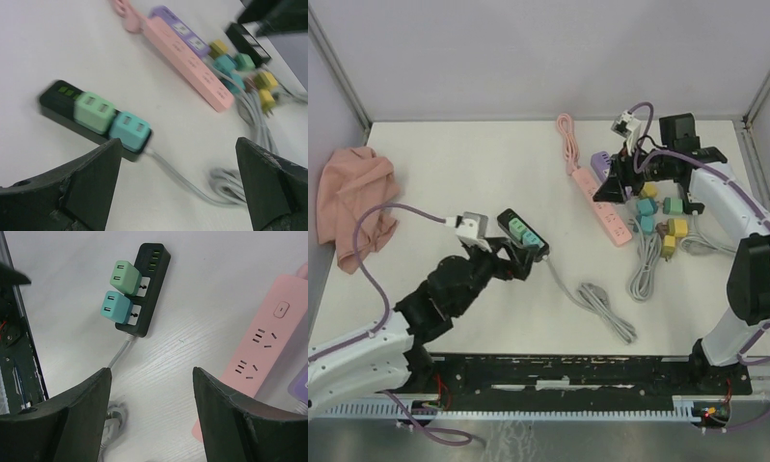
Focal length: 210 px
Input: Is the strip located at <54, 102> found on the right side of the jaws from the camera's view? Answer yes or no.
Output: no
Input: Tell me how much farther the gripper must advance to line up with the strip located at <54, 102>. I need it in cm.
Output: 11.0 centimeters forward.
